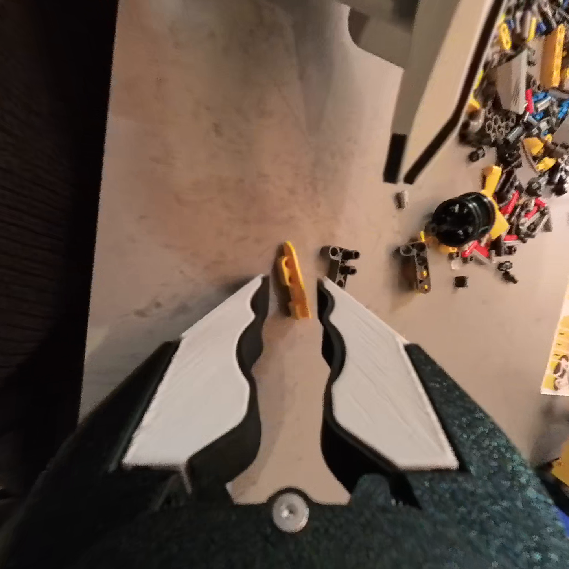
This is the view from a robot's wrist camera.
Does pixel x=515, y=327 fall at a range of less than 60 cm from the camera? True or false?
True
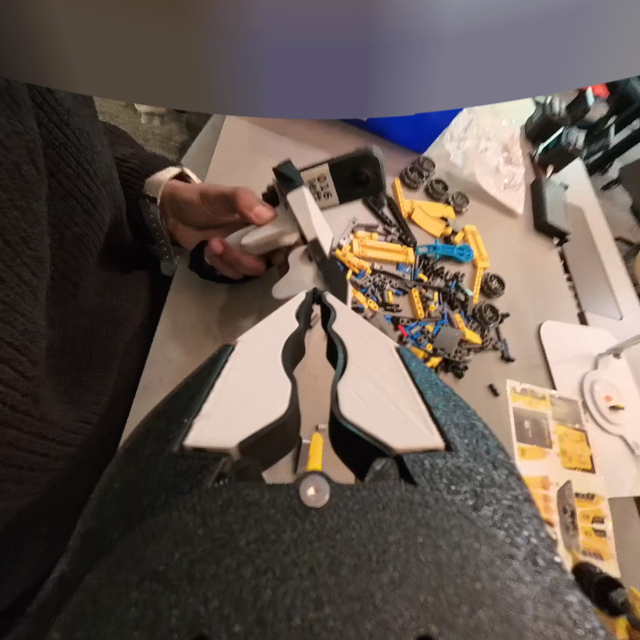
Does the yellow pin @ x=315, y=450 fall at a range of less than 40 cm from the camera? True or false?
True
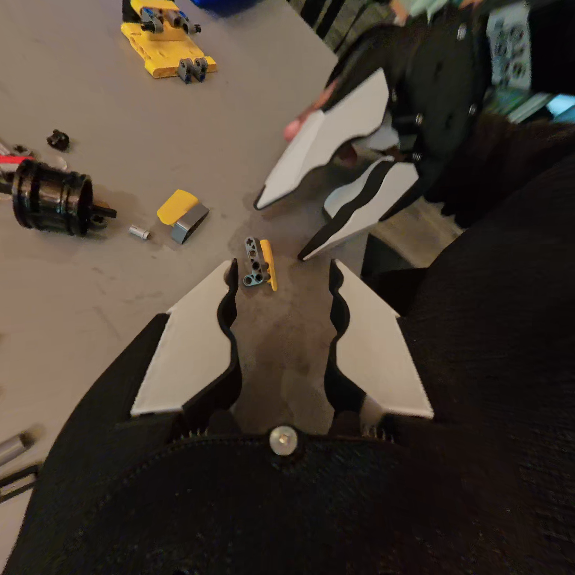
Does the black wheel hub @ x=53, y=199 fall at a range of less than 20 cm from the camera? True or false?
True
